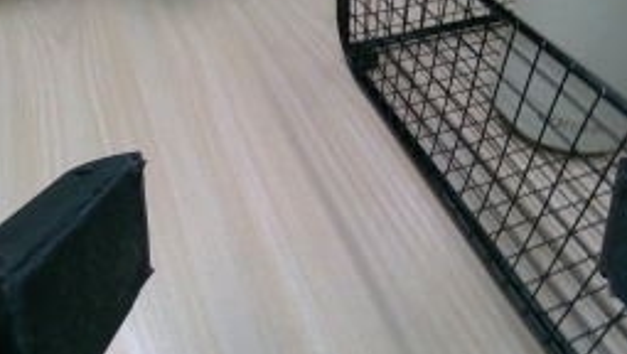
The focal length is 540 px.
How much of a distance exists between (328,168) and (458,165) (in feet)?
0.214

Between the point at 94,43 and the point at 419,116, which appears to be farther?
the point at 94,43

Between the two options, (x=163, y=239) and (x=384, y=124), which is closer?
(x=163, y=239)

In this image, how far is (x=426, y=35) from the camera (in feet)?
1.140

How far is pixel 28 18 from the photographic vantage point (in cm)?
36.2

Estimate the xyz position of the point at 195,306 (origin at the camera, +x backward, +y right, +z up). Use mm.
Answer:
(-216, -46, -51)

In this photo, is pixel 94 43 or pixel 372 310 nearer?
pixel 372 310

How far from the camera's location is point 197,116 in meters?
0.293

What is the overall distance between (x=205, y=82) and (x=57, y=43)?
4.32 inches

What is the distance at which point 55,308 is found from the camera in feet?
0.223

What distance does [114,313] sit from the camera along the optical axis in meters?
0.085

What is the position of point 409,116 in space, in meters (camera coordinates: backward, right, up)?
(-0.291, 0.053, 0.033)

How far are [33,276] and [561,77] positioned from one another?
9.23 inches

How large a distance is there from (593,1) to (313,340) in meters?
0.174

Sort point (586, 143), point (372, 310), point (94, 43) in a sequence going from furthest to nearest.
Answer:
point (94, 43), point (586, 143), point (372, 310)

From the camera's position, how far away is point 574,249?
23.4 centimetres

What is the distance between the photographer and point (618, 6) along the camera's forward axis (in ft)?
0.674

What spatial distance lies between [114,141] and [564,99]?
8.82 inches

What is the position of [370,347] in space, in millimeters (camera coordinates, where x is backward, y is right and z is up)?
(-205, 21, -64)

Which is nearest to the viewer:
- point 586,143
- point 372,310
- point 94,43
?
point 372,310

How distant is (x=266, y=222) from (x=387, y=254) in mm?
55

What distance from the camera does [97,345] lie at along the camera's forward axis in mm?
79

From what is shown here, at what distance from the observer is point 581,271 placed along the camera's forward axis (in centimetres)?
22.6
